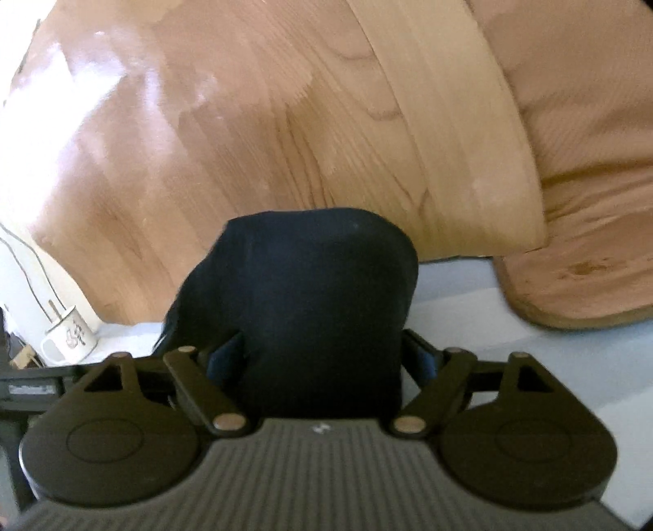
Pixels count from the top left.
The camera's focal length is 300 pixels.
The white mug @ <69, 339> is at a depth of 39.0 centimetres.
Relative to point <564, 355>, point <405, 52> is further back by 7.6 centimetres.
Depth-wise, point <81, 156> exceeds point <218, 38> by 8.6 centimetres.
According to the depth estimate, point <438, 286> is 23.1 centimetres from the camera.
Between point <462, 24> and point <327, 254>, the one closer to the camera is point <327, 254>.
